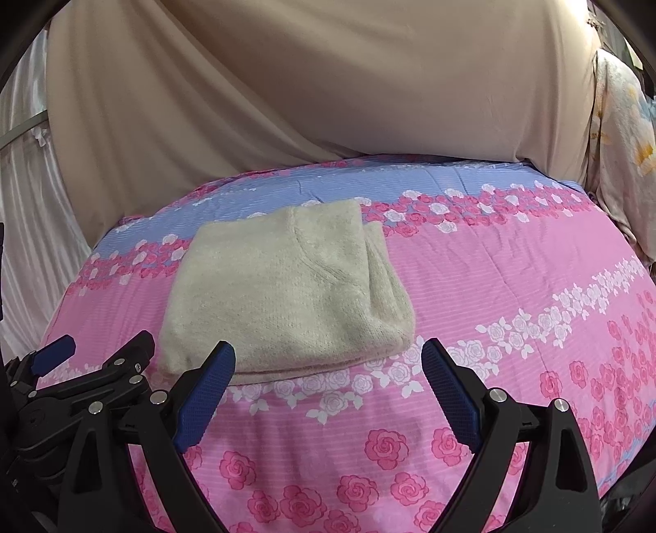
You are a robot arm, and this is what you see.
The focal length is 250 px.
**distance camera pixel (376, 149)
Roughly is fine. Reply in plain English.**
Somewhere near 24 in.

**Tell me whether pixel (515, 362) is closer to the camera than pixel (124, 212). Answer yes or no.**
yes

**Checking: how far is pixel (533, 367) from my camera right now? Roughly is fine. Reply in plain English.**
8 in or so.

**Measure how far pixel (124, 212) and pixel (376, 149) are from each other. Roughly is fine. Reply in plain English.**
It's about 31 in.

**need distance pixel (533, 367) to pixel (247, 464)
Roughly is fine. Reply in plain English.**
Looks like 13 in.

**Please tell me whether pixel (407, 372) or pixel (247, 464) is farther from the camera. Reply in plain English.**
Pixel (407, 372) is more distant.

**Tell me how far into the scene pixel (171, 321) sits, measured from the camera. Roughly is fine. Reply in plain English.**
Pixel (171, 321) sits about 9 in away.

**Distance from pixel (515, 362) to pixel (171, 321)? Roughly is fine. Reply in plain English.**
It comes to 15 in.

